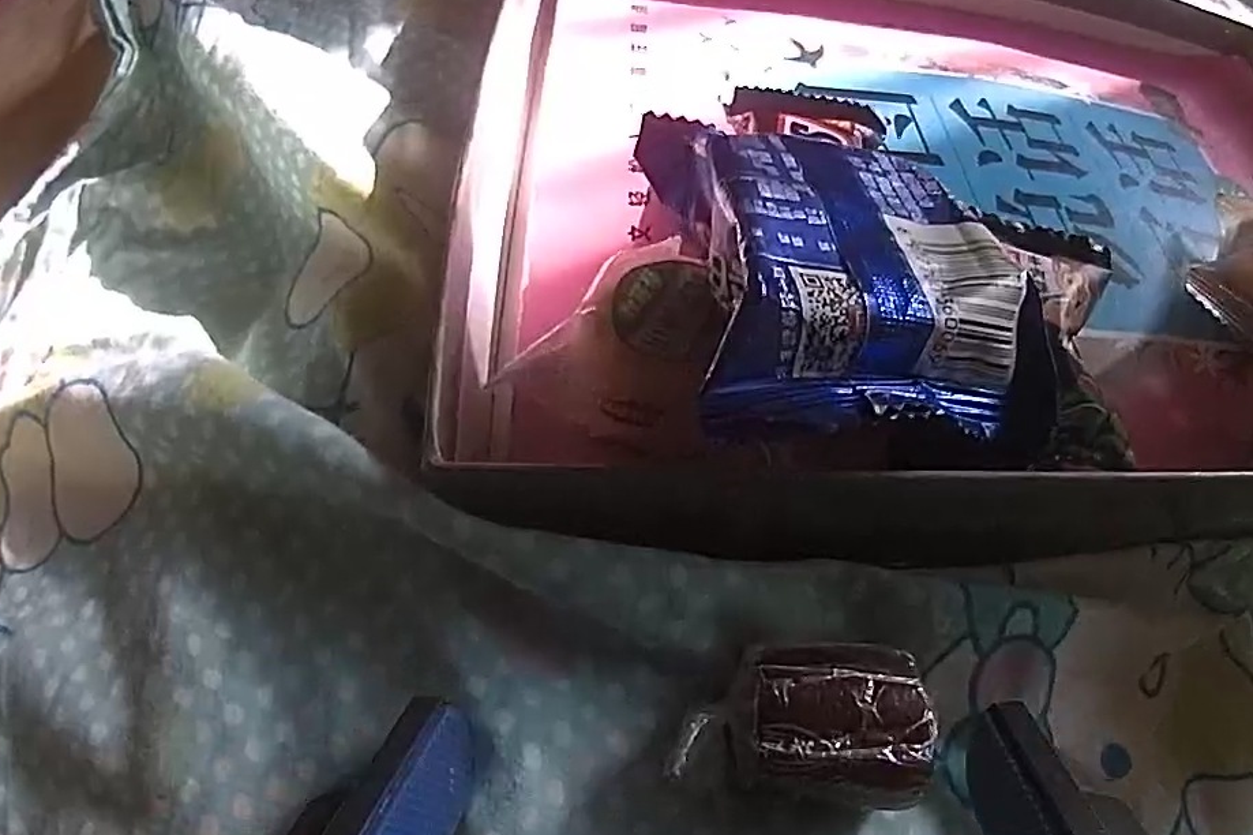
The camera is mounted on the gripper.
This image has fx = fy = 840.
(1) To look directly at the blue packet at (837, 279), should a person facing the camera head-on turn right or left?
Solution: Left
(2) In a right-to-left scan of the image, is the shallow box at (878, 515) met before or after the midpoint?
Solution: Before
